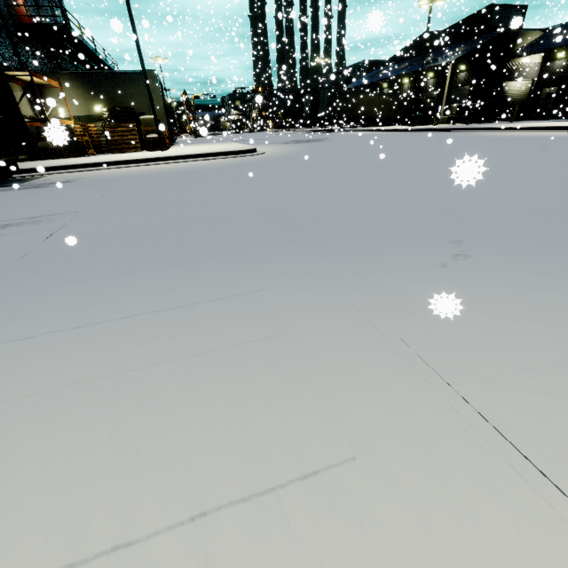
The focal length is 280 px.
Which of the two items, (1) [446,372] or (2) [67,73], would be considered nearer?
(1) [446,372]

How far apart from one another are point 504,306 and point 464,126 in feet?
85.8

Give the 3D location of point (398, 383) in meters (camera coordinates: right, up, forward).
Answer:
(0.56, -0.49, 1.38)

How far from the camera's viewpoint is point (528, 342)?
1.58m

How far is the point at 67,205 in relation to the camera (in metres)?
5.68

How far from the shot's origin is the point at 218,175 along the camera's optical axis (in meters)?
8.16

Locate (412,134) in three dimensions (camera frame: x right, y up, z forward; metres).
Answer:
(9.52, 11.10, 21.08)

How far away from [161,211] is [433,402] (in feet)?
15.5

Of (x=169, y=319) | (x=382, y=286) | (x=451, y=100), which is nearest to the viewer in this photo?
(x=169, y=319)

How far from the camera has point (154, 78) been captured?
2069 centimetres

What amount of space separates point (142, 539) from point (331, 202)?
14.5 ft

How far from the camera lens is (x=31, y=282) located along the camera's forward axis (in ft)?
8.61

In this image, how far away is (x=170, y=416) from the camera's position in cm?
130

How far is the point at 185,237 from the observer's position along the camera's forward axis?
349 centimetres

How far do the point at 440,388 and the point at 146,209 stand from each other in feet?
16.7

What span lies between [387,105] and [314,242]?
4169cm

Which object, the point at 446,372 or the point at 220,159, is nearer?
the point at 446,372

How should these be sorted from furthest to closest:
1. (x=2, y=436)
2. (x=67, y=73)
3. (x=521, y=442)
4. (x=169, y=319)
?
(x=67, y=73) > (x=169, y=319) > (x=2, y=436) > (x=521, y=442)

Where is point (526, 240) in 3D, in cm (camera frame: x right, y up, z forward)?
(241, 44, 282)

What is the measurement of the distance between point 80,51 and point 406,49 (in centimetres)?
4076

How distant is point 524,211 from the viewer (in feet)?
11.9

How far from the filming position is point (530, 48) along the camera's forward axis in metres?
27.7

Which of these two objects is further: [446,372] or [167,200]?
[167,200]
